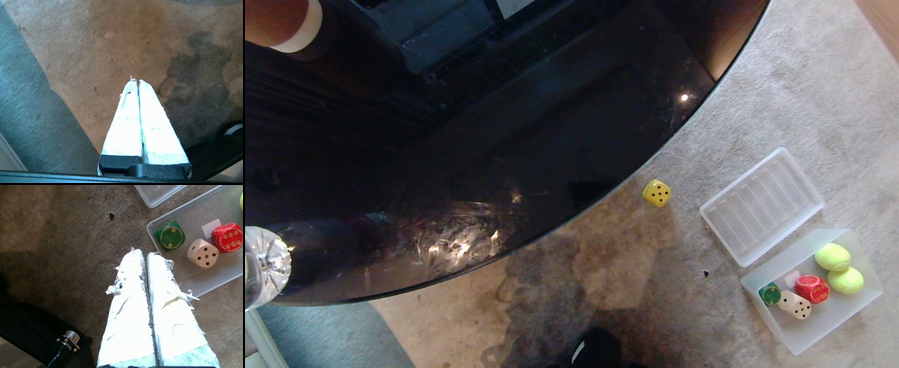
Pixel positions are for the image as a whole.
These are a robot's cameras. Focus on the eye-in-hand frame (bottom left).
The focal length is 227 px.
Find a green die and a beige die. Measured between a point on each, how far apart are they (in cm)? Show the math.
Green die: pixel (169, 235), depth ≈ 44.5 cm
Beige die: pixel (203, 253), depth ≈ 45.5 cm
Offset across the image ≈ 7.8 cm
Depth offset = 45.5 − 44.5 = 1.0 cm
Distance = √(offset across the image² + depth offset²) = √(7.8² + 1.0²) = 7.9 cm
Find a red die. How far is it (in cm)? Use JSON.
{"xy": [227, 237], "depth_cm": 44.7}
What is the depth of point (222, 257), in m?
0.505
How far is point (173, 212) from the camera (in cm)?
48.4
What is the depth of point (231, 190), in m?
0.469
